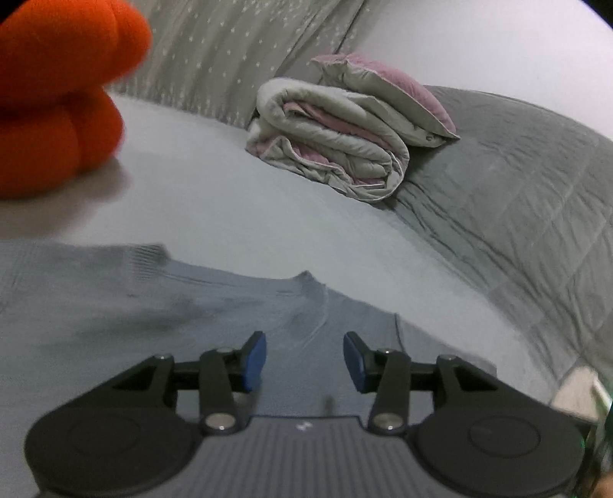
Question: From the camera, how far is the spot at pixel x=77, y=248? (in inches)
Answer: Roughly 6.6 inches

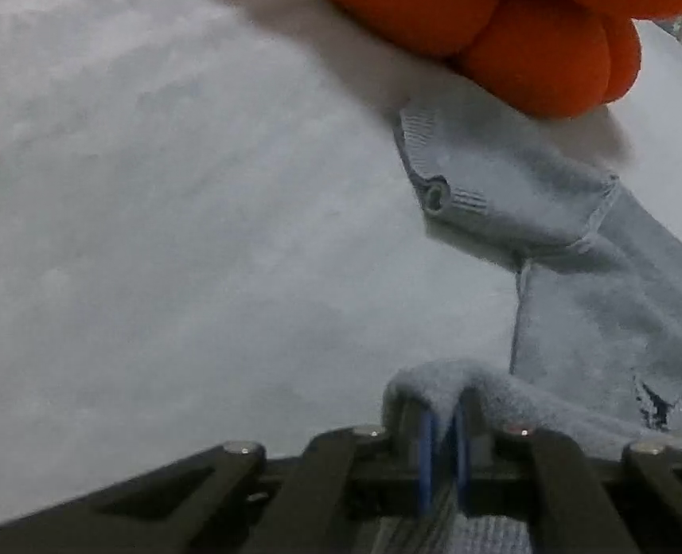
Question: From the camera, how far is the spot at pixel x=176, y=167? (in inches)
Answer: Roughly 8.9 inches

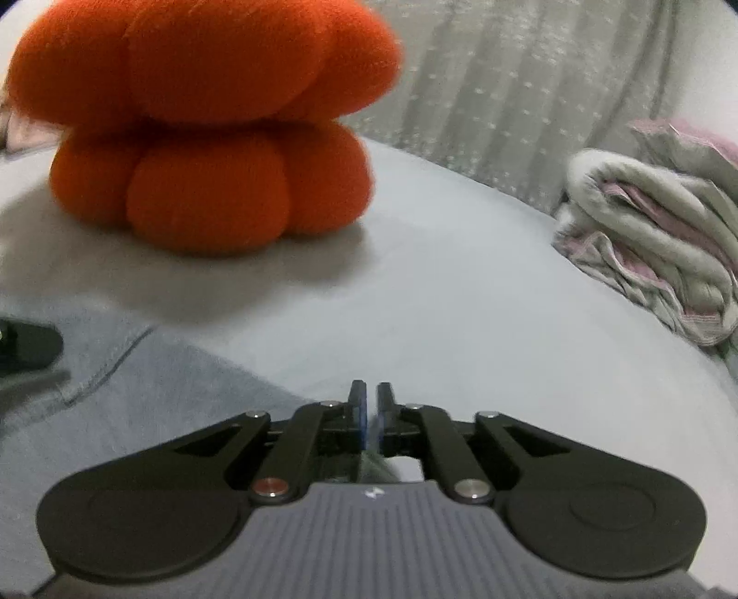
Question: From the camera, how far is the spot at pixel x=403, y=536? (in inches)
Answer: Roughly 1.7 inches

